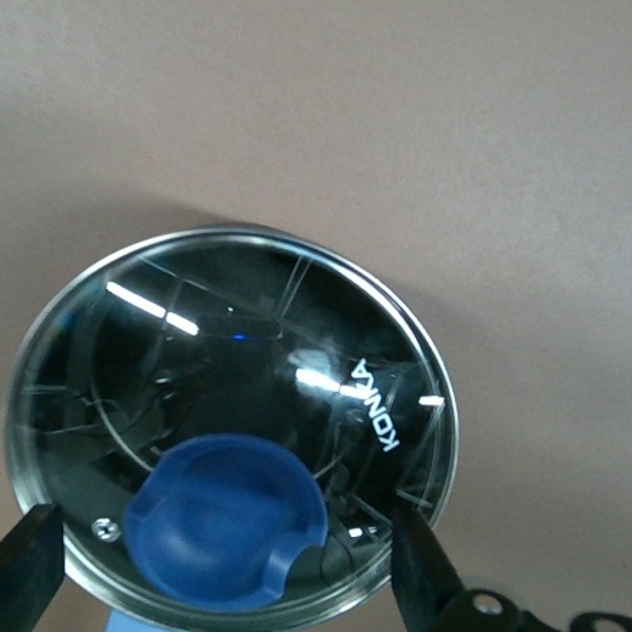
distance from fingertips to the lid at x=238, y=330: 89 mm.
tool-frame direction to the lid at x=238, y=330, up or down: Up.
